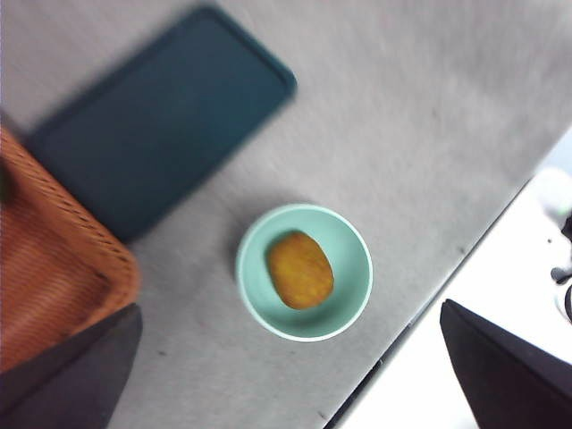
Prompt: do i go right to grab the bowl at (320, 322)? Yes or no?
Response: yes

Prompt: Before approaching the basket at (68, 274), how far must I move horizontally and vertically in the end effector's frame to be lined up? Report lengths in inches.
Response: In gripper coordinates, pointing the fingers straight at the basket at (68, 274) calls for a shift of 8.3 inches to the left and 4.6 inches down.

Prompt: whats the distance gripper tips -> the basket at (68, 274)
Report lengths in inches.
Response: Distance from the claw tips to the basket at (68, 274) is estimated at 13.3 inches.

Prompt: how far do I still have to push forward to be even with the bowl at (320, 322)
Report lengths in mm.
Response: The forward distance from the fingertips along the gripper's pointing direction to the bowl at (320, 322) is 209 millimeters.

